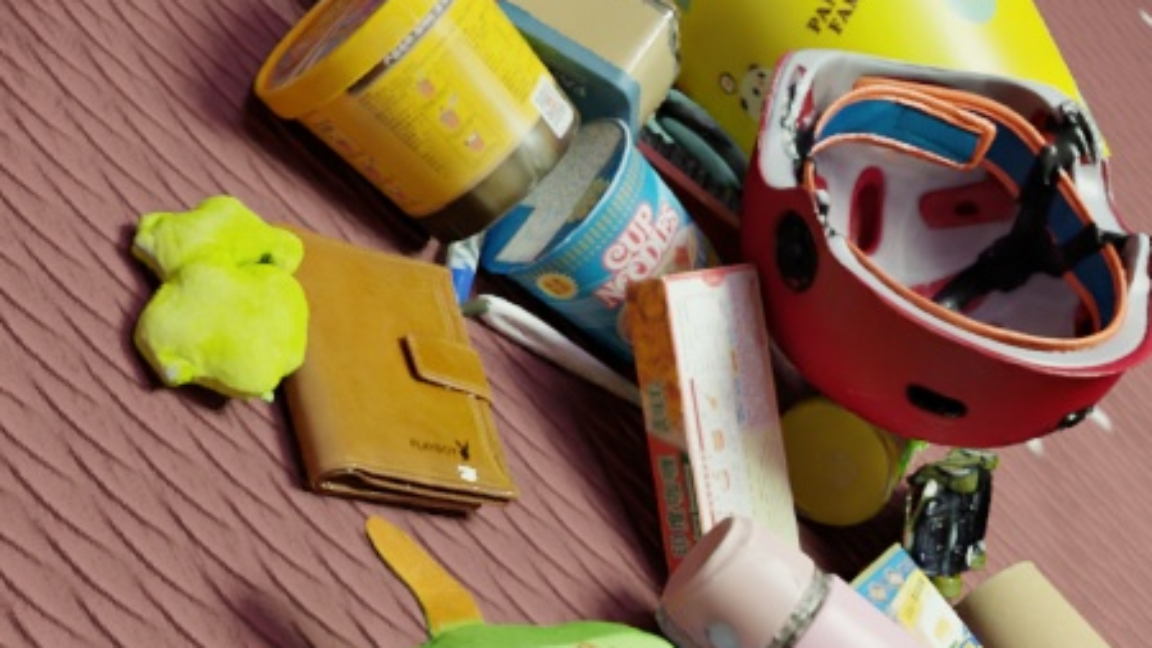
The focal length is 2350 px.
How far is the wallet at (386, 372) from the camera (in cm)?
103.1
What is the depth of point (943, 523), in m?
1.250
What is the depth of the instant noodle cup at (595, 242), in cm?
117.1
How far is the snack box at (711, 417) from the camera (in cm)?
112.6
